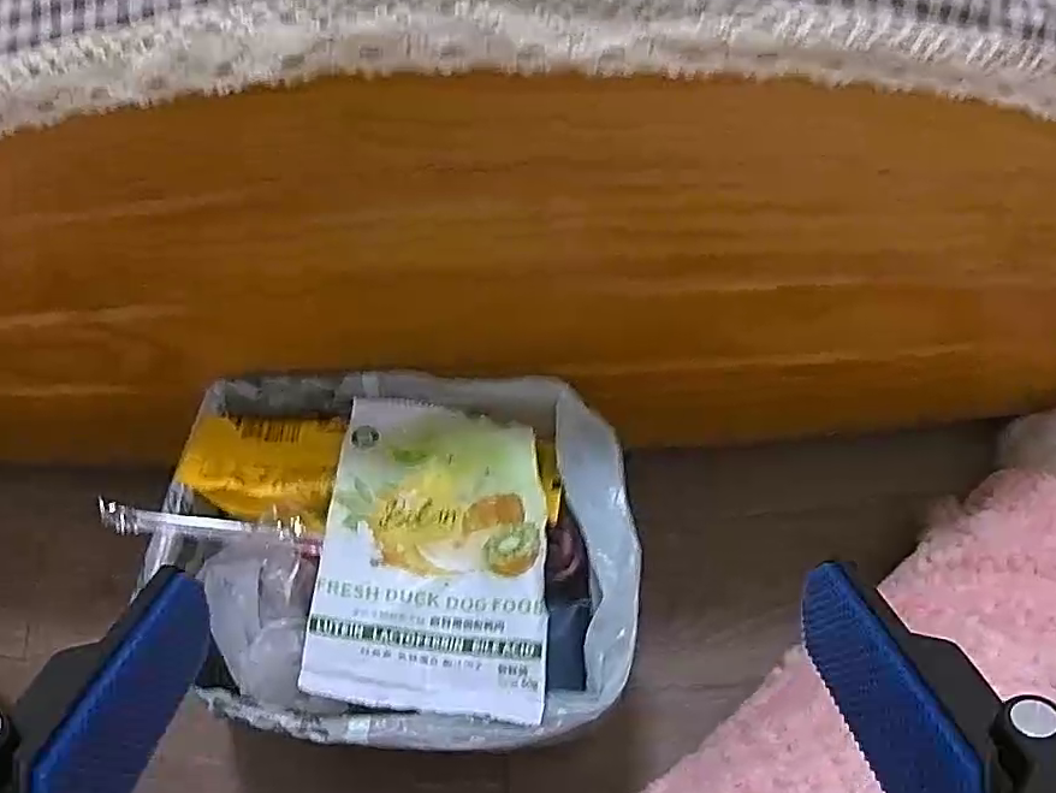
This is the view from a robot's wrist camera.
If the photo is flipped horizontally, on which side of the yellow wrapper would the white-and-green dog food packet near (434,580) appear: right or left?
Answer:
left
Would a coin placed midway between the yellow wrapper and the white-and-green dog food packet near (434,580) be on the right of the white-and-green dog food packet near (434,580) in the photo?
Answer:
no
